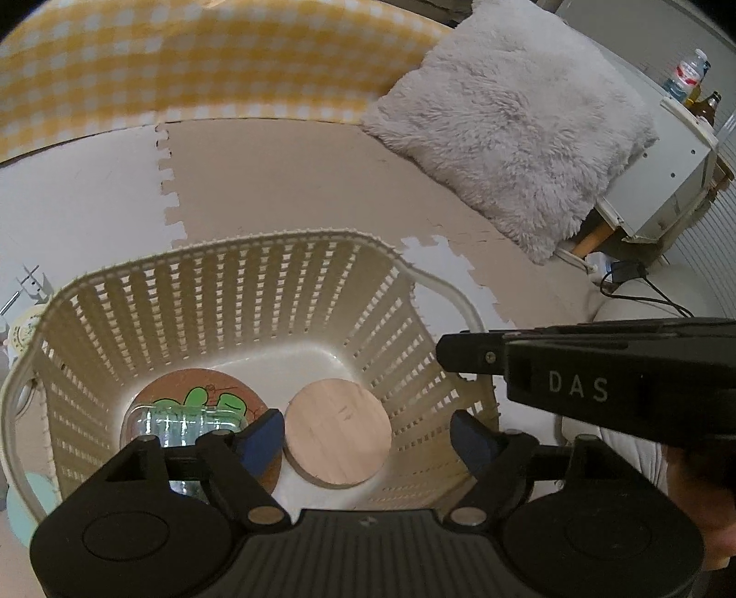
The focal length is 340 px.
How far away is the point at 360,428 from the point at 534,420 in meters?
0.177

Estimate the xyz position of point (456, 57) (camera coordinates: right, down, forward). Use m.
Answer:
(0.125, -0.393, 0.353)

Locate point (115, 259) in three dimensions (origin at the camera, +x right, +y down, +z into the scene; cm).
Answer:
(-19.9, -6.0, 21.3)

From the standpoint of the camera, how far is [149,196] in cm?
25.7

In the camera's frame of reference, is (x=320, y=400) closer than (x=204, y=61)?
Yes

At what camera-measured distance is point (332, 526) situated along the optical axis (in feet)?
0.190

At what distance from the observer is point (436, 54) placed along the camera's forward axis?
37.0 centimetres

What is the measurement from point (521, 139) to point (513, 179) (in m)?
0.058

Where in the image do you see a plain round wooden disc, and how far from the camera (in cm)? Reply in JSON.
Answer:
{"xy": [338, 437], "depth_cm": 19.7}

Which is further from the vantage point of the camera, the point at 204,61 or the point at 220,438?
the point at 204,61

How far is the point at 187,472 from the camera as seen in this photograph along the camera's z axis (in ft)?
0.280

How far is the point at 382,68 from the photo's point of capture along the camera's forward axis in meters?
0.399

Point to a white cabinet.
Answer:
(681, 152)

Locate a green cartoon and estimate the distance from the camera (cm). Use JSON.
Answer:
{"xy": [203, 395], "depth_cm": 18.3}

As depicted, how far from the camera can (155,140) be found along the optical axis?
301 mm

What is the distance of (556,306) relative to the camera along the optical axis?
41.0 centimetres

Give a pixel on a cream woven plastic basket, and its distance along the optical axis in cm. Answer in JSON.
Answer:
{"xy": [258, 280], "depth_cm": 17.4}

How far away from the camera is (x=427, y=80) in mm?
388

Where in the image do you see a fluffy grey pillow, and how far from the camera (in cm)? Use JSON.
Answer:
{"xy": [515, 129], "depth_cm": 35.5}

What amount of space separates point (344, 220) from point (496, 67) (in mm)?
313

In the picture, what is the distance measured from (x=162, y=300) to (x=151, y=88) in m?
0.342

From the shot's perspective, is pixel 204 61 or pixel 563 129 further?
pixel 563 129
